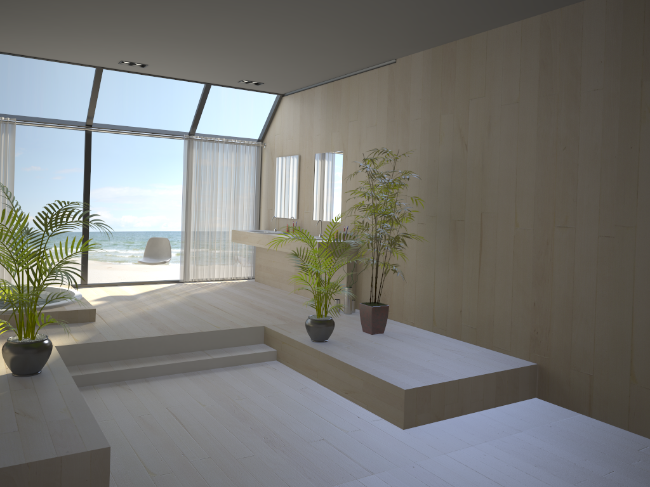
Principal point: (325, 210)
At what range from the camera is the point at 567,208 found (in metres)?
4.21

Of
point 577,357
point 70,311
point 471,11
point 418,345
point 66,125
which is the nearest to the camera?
point 577,357

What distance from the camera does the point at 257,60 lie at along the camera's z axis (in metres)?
6.20

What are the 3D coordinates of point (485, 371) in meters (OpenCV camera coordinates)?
(1.18, 1.19, 4.13)

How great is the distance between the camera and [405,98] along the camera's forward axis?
5801 mm

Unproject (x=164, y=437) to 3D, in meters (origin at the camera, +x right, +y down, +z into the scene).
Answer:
(-0.98, 1.39, 3.43)

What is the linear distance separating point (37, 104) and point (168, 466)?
1568 centimetres

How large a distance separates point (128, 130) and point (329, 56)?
3.21 m

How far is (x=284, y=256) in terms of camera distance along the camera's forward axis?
7.68 m

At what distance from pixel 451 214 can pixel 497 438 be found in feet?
7.11

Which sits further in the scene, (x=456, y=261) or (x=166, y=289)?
(x=166, y=289)

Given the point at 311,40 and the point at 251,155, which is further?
the point at 251,155

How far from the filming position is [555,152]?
430 centimetres

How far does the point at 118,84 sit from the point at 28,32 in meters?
12.4

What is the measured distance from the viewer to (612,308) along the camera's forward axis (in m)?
3.90

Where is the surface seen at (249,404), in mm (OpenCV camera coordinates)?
(-542, 1401, 4046)

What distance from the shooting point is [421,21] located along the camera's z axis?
4724 millimetres

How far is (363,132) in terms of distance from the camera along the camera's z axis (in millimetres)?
6417

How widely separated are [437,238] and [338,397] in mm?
1868

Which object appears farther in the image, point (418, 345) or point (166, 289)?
point (166, 289)

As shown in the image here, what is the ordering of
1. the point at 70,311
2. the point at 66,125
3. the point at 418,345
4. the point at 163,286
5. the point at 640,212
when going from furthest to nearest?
the point at 163,286 > the point at 66,125 > the point at 70,311 > the point at 418,345 > the point at 640,212

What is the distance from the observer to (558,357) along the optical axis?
4.25 meters

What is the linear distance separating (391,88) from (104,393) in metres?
4.00
